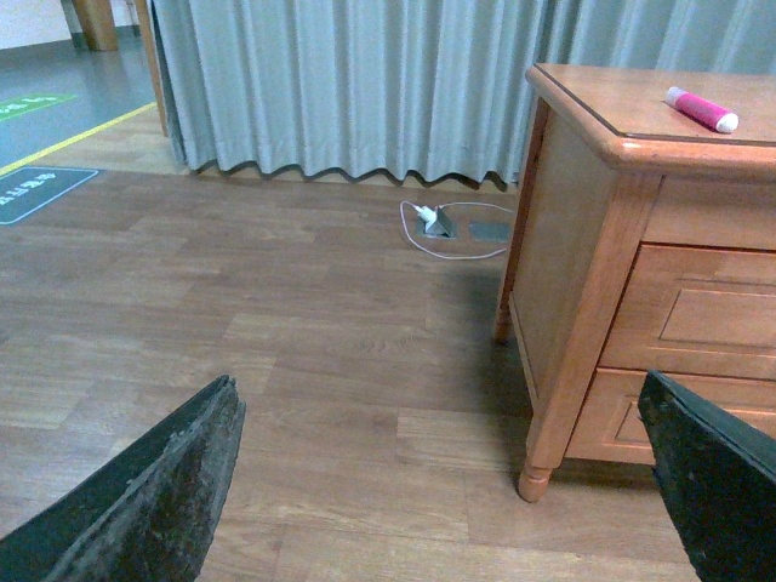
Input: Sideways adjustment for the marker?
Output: 263 mm right
